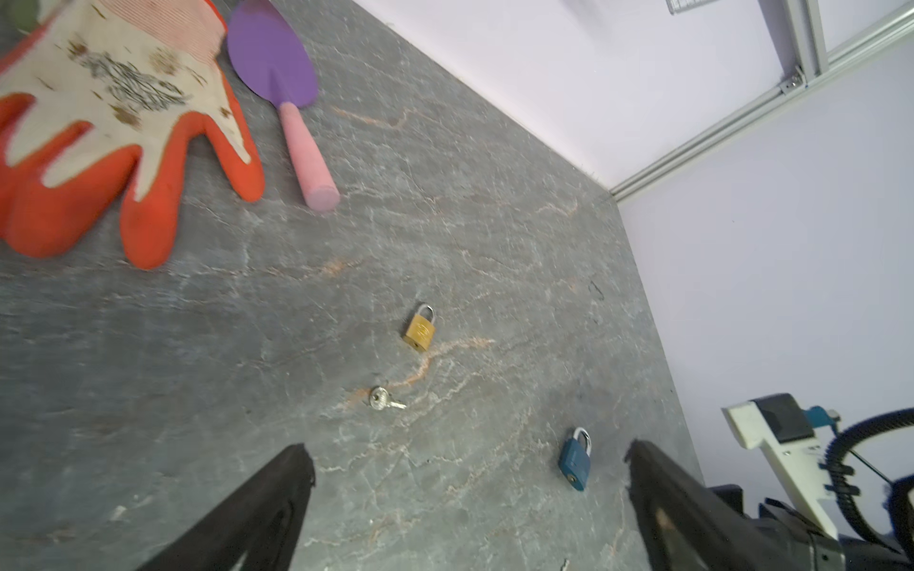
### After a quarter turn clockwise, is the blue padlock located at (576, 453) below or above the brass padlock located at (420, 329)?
Below.

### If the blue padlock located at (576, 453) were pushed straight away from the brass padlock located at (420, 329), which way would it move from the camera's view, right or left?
Right.

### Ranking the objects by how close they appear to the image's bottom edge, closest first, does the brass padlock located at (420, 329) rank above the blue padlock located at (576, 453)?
No.

